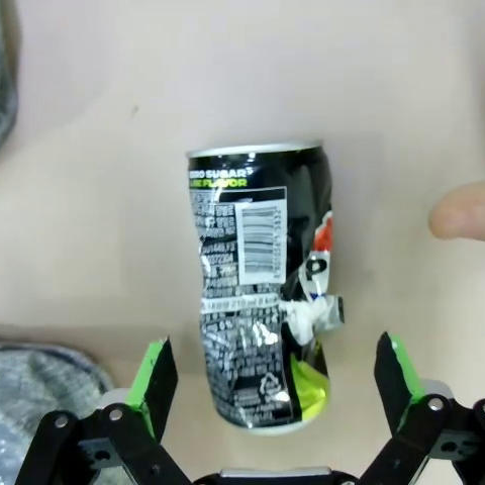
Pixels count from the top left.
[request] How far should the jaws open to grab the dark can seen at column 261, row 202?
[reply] Approx. 4.7 centimetres.
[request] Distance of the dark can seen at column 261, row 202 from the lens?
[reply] Approx. 11.4 centimetres.
